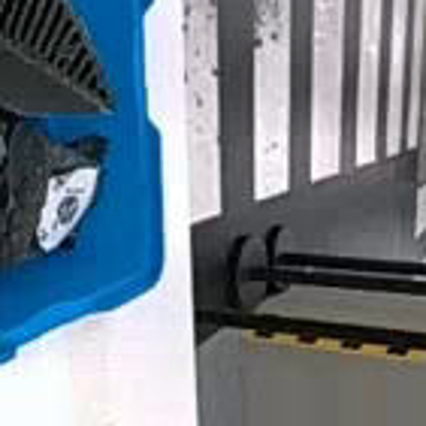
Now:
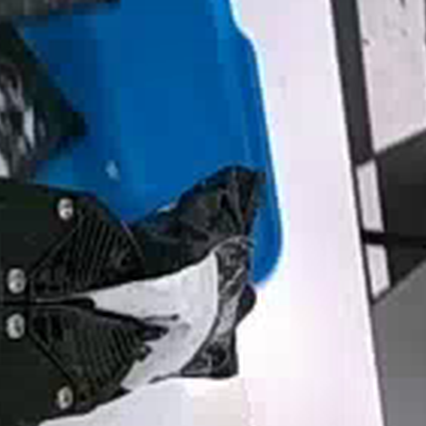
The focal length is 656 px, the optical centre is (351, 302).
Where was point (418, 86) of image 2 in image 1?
[209, 177]
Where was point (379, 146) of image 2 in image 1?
hidden
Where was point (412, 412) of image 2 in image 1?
out of view
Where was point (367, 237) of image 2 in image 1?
hidden
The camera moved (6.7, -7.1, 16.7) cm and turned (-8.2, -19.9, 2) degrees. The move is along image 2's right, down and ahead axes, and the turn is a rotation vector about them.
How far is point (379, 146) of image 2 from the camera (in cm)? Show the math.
In image 1: hidden, so can't triangulate
Depth ≈ 198.2 cm
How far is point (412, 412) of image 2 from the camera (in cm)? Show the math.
In image 1: out of view, so can't triangulate
Depth ≈ 243.0 cm
